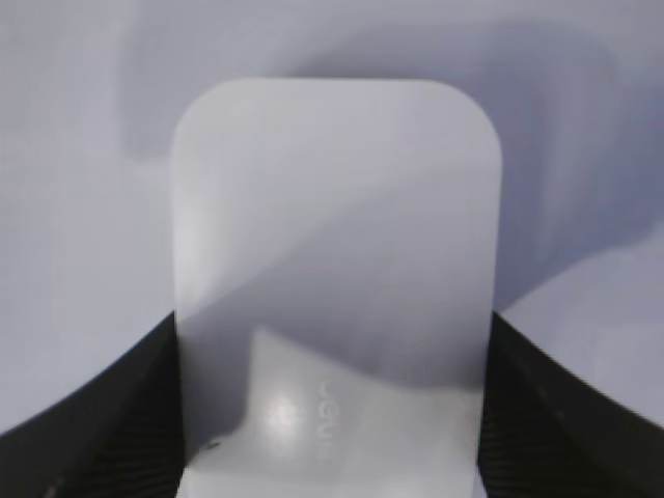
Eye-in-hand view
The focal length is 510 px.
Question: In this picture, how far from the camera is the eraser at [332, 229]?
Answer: 0.096 meters

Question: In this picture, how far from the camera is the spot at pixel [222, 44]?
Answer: 0.125 meters

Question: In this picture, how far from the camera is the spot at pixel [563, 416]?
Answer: 0.074 meters

